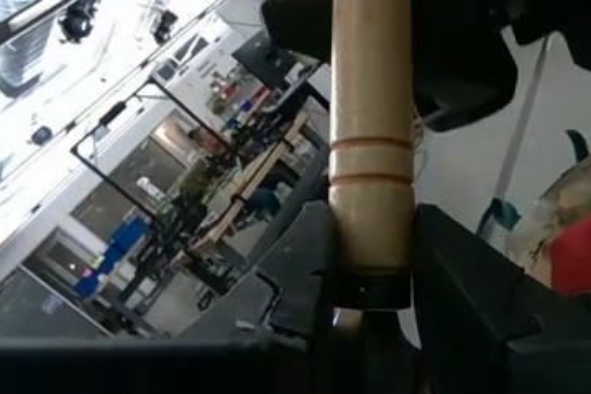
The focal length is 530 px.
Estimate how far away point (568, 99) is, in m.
2.923
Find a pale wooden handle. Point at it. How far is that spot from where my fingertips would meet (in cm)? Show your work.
Where the fingertips would meet: at (383, 233), depth: about 11.0 cm
Pale wooden handle: at (370, 163), depth: about 9.8 cm
Ahead = object depth - fingertip depth = 9.8 - 11.0 = -1.2 cm
Right of the fingertips: about -0.4 cm
Down from the fingertips: about -1.5 cm
Straight-line distance = sqrt(ahead^2 + right^2 + down^2) = sqrt((-1.2)^2 + (-0.4)^2 + (-1.5)^2) = 2.0 cm
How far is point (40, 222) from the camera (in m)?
4.506
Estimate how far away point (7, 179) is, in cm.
437.0
